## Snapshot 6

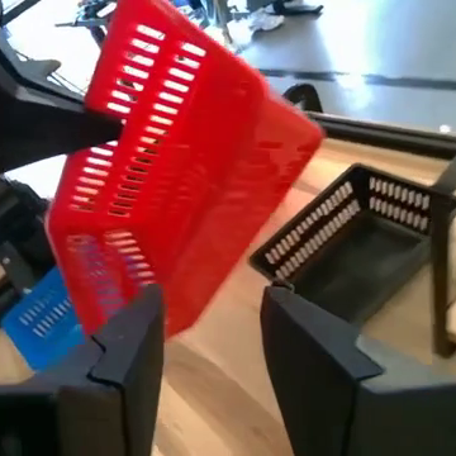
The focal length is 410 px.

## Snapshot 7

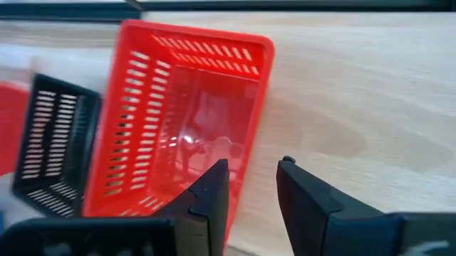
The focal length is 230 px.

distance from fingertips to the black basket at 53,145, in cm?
My estimate: 32.0 centimetres.
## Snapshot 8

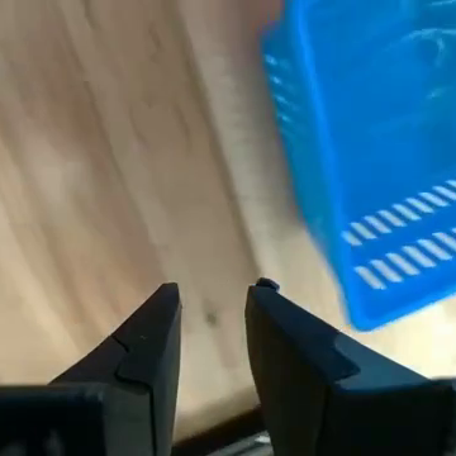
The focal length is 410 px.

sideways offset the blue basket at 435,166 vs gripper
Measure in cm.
Roughly 14.6 centimetres right.
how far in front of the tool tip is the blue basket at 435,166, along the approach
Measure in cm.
About 14.9 centimetres, forward only.
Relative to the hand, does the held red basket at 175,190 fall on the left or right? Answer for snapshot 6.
left
